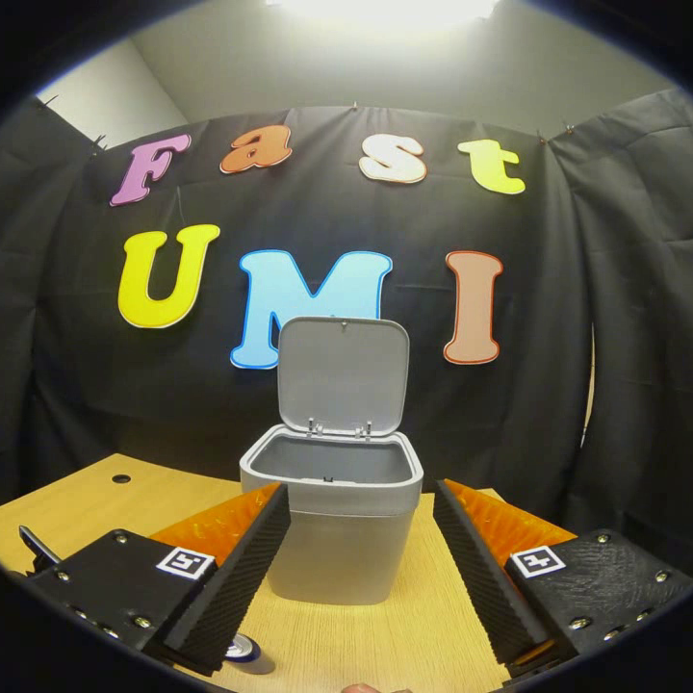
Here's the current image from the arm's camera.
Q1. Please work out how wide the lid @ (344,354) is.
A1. 189 millimeters

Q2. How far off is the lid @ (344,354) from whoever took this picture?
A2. 431 millimeters

